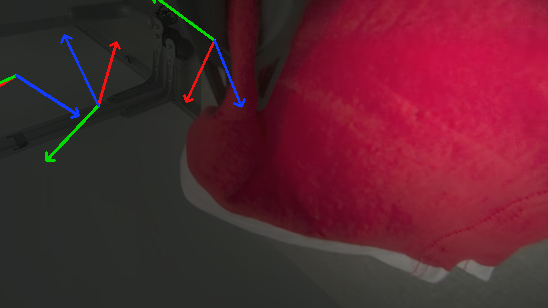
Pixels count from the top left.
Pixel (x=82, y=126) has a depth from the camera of 69.8 cm.
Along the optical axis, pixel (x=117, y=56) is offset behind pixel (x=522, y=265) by 76.6 cm.
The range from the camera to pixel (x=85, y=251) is 51.1 cm.
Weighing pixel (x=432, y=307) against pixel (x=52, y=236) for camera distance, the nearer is pixel (x=432, y=307).
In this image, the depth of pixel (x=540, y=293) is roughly 14.7 cm.
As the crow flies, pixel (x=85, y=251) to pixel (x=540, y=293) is 60.9 cm.
